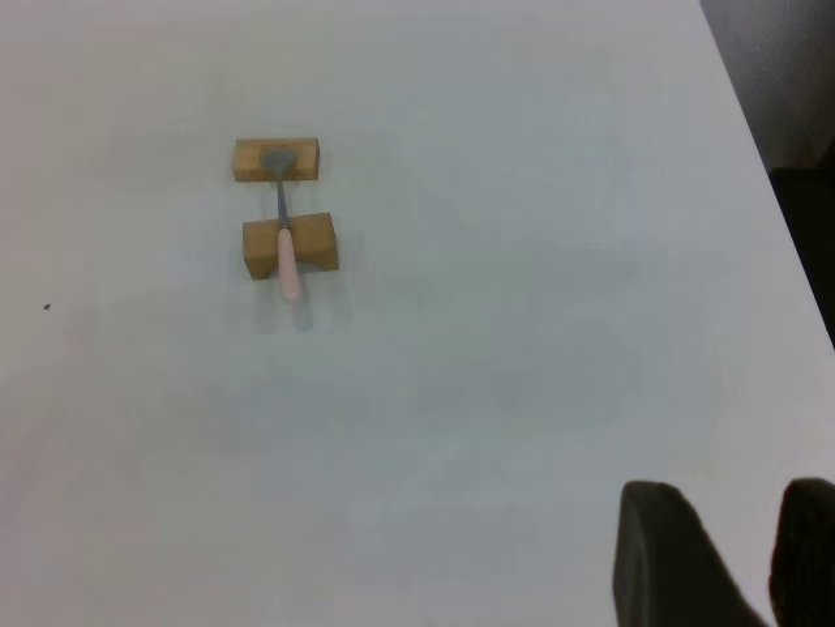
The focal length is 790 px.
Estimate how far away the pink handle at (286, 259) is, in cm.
54.4
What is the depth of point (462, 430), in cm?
48.4
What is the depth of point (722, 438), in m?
0.48
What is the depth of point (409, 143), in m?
0.59
